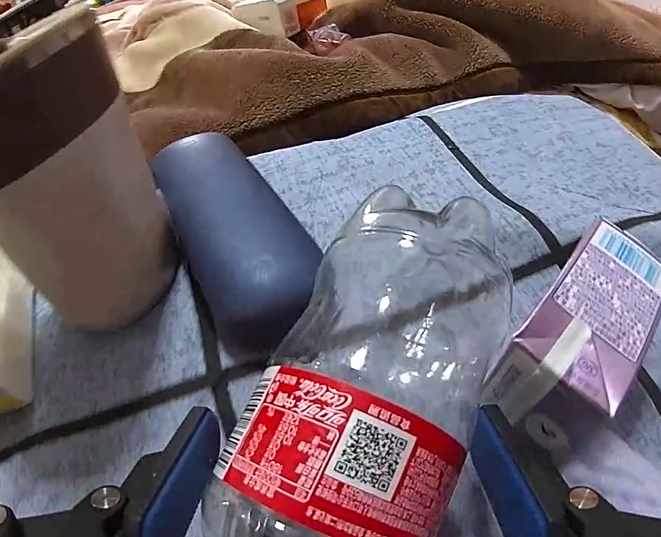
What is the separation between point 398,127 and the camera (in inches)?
10.34

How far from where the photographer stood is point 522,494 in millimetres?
71

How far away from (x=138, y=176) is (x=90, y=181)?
28mm

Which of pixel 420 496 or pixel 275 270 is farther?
pixel 275 270

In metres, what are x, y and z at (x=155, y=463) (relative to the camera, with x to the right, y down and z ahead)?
(-0.040, 0.043, 0.081)

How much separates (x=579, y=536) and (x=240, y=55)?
1.526 ft

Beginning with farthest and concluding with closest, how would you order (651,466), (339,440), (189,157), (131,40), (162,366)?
(131,40)
(189,157)
(162,366)
(651,466)
(339,440)

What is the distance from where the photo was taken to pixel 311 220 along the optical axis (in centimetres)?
21.1

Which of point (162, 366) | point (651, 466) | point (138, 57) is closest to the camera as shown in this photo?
point (651, 466)

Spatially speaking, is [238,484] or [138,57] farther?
[138,57]

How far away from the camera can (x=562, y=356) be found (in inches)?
3.80

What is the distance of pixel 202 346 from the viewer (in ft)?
0.553

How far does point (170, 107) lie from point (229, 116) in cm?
9.8

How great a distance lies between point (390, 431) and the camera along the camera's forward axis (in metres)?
0.082

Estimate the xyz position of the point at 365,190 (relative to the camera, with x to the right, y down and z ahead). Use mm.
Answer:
(18, -41, 221)

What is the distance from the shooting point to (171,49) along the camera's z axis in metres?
0.500

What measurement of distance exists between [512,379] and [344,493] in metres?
0.057

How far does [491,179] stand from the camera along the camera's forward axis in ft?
0.729

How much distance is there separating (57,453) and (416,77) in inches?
18.43

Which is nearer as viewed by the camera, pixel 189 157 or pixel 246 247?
pixel 246 247

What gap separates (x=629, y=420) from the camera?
125mm

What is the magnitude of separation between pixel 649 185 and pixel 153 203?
0.932ft

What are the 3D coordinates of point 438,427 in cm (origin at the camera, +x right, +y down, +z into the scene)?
(2.4, 3.5, 8.8)
